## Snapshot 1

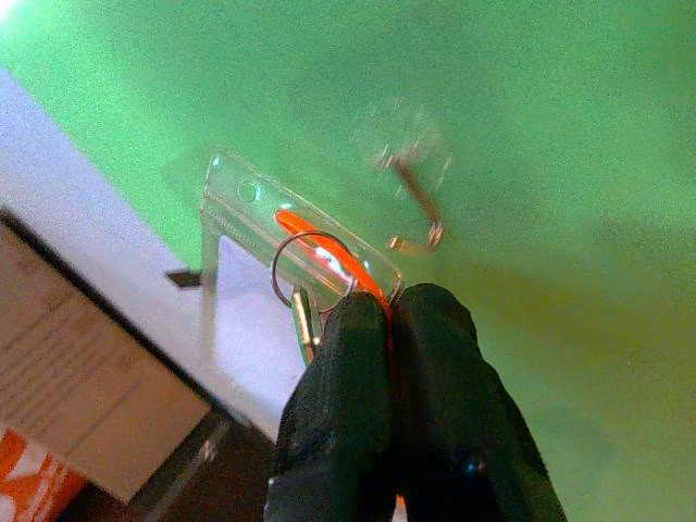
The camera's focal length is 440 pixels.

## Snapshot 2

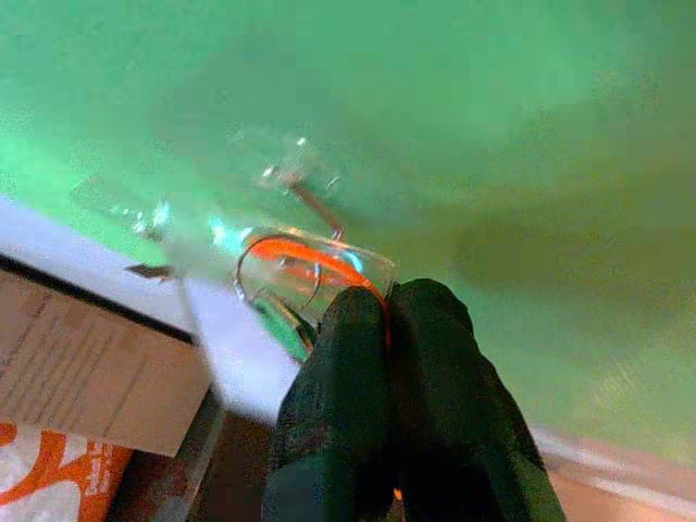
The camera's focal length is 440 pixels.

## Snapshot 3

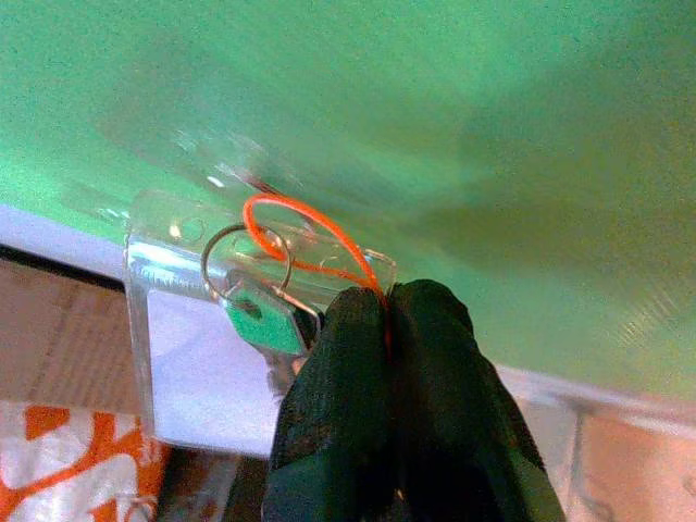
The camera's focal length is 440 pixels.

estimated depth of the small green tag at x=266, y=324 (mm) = 116
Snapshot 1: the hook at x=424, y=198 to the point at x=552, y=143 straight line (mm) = 34
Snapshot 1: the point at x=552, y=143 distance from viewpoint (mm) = 86
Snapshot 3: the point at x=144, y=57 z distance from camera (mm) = 75
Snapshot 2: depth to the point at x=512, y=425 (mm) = 62
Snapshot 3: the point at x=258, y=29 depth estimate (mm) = 63
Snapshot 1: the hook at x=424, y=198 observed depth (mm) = 112
